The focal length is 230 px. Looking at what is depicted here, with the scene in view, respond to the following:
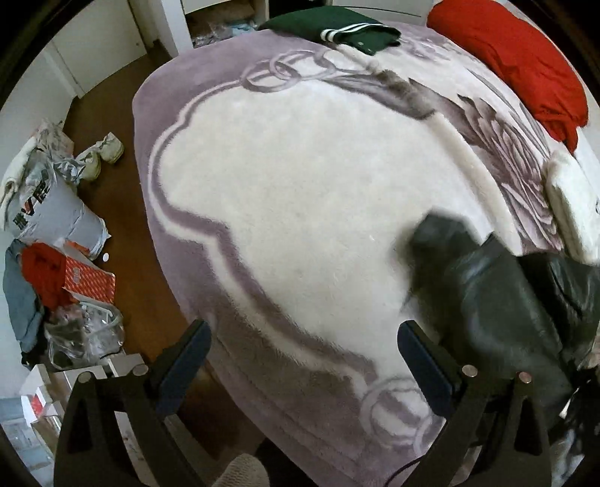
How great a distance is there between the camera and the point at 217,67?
260 mm

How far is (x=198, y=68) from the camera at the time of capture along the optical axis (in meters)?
0.27
